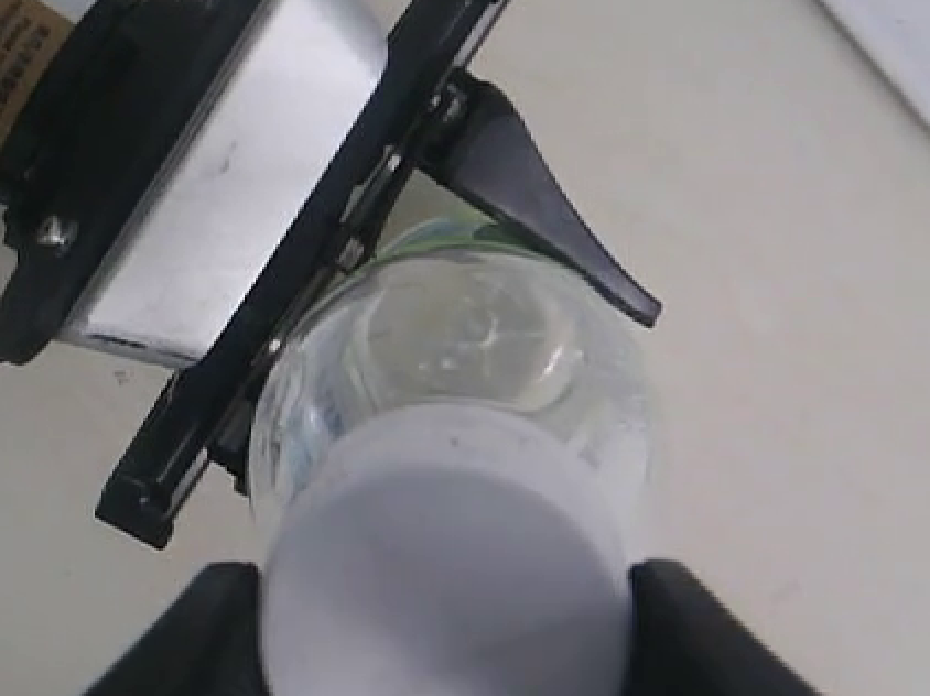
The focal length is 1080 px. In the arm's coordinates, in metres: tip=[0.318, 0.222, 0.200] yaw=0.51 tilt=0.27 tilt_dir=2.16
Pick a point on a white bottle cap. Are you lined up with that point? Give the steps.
White bottle cap: at (448, 617)
Going straight down, the gripper lands at: (447, 646)
Offset right in the image ≈ 0.000 m
Offset up in the image ≈ 0.009 m
Image right, in the arm's axes = (cos(yaw), sin(yaw)) = (cos(0.51), sin(0.51)) = (0.873, 0.488)
Image up, in the arm's axes = (-sin(yaw), cos(yaw)) = (-0.488, 0.873)
Move = offset right * image right + offset up * image up = 0.000 * (0.873, 0.488) + 0.009 * (-0.488, 0.873) = (-0.004, 0.008) m
New position = tip + move = (0.318, 0.222) + (-0.004, 0.008) = (0.314, 0.230) m
Distance to move = sqrt((-0.004)^2 + 0.008^2) = 0.009 m
Lined up (within 0.02 m)? 0.009 < 0.02, so yes
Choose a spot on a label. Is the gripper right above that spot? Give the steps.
Label: at (27, 23)
Going straight down, the gripper lands at: (447, 646)
Offset right in the image ≈ -0.091 m
Offset up in the image ≈ 0.090 m
Image right, in the arm's axes = (cos(yaw), sin(yaw)) = (cos(0.51), sin(0.51)) = (0.873, 0.488)
Image up, in the arm's axes = (-sin(yaw), cos(yaw)) = (-0.488, 0.873)
Move = offset right * image right + offset up * image up = -0.091 * (0.873, 0.488) + 0.090 * (-0.488, 0.873) = (-0.123, 0.034) m
New position = tip + move = (0.318, 0.222) + (-0.123, 0.034) = (0.195, 0.256) m
Distance to move = sqrt((-0.123)^2 + 0.034^2) = 0.128 m
Lined up (within 0.02 m)? 0.128 >= 0.02, so no
